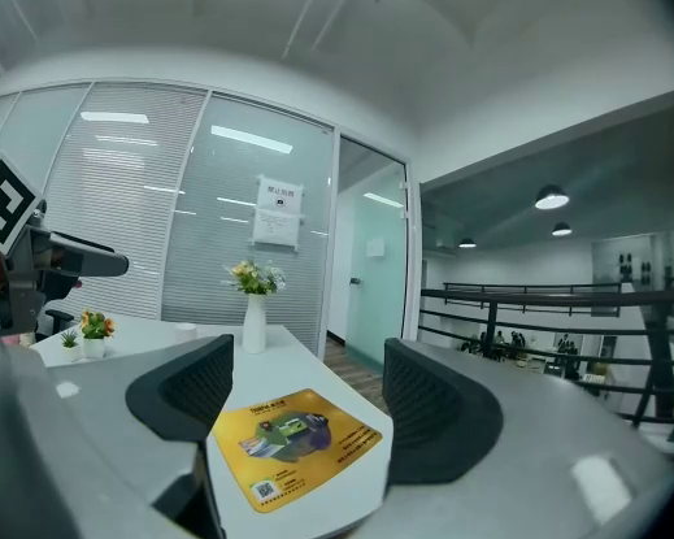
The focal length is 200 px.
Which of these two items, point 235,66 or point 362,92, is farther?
point 362,92

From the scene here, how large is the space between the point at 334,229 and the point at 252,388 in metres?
1.201

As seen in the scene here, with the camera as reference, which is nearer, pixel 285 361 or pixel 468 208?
pixel 285 361

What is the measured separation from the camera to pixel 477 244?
160.74 inches

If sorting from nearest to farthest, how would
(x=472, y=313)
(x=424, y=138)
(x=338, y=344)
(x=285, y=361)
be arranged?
(x=285, y=361) → (x=424, y=138) → (x=472, y=313) → (x=338, y=344)

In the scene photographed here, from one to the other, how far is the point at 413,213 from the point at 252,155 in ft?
5.244

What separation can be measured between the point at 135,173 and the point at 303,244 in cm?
122.7

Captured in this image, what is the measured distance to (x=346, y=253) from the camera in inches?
109.59

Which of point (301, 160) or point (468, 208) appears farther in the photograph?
point (468, 208)

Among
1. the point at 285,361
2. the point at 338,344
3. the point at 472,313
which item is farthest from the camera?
the point at 338,344

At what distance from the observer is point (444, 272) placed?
14.124 ft

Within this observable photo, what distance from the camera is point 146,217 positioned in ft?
2.659

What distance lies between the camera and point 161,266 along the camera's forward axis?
2.880ft

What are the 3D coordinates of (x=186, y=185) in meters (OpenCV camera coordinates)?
(-0.923, -0.507, 0.925)

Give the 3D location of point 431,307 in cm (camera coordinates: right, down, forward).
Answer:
(112.1, 45.6, 226.8)

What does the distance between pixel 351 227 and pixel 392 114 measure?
1.537 metres

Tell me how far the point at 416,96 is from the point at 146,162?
9.605ft

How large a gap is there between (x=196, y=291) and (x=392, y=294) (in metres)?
1.781

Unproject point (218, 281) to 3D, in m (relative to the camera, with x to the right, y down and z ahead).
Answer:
(-0.718, 0.087, 1.075)

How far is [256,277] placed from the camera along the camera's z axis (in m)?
0.665

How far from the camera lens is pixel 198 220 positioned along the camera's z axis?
0.984 m

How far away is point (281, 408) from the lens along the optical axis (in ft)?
1.359

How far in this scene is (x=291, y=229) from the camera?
1288 mm
